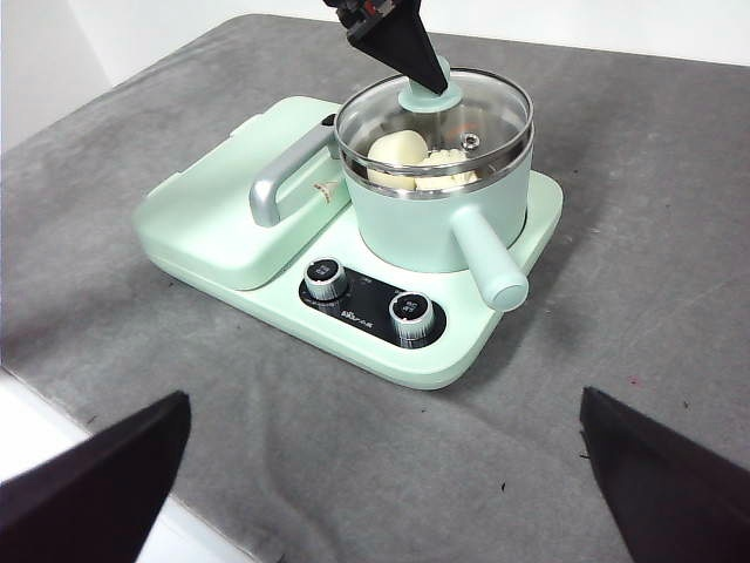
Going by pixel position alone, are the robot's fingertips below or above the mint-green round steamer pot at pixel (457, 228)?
Below

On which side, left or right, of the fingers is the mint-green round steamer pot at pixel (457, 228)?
right

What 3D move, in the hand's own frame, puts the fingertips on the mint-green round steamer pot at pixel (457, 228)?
Right: 5.4cm, down: 3.3cm, forward: 27.3cm

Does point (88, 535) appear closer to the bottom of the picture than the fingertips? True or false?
True

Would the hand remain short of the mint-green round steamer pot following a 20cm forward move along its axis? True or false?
True

